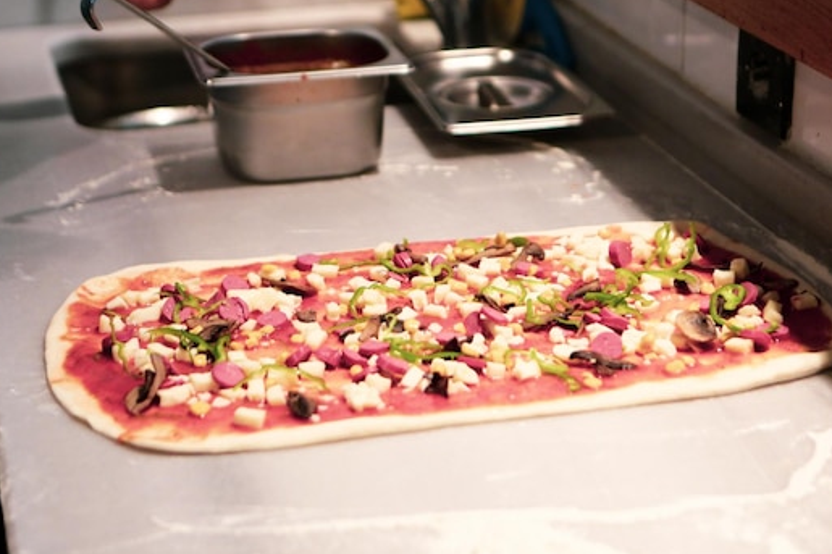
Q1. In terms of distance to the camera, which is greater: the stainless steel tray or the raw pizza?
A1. The stainless steel tray

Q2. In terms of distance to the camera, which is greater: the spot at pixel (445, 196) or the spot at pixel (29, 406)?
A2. The spot at pixel (445, 196)

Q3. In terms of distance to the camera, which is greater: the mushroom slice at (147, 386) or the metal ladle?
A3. The metal ladle

